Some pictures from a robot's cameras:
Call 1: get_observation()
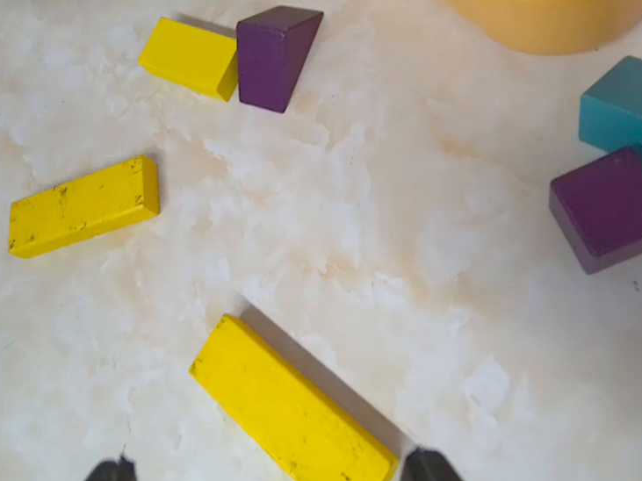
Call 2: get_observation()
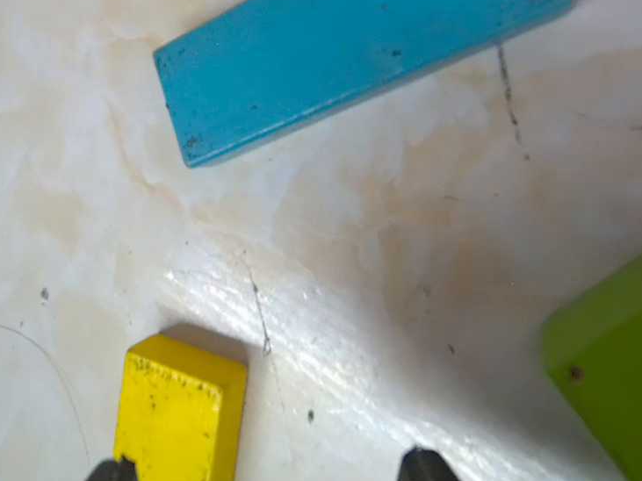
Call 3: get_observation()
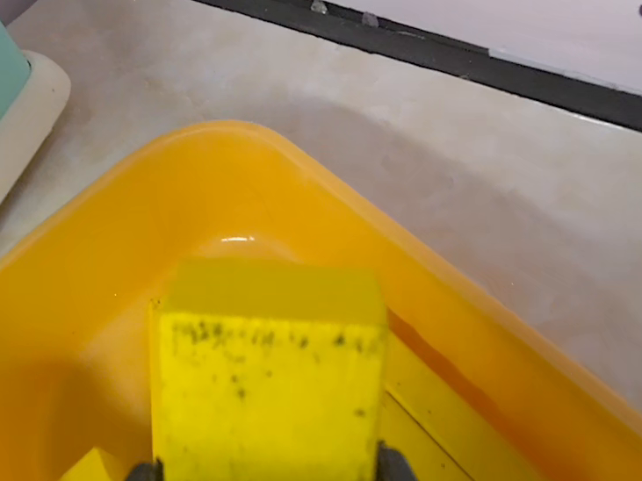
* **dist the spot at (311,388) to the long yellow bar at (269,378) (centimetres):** 0.6
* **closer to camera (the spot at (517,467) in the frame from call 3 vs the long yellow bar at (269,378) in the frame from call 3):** long yellow bar at (269,378) in the frame from call 3
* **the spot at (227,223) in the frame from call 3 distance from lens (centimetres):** 27.2
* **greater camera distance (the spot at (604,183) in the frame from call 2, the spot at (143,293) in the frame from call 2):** spot at (143,293) in the frame from call 2
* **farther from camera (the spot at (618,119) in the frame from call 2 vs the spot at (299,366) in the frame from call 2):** spot at (299,366) in the frame from call 2
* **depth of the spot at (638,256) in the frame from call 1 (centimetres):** 23.8
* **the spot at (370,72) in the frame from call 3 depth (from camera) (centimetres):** 32.5
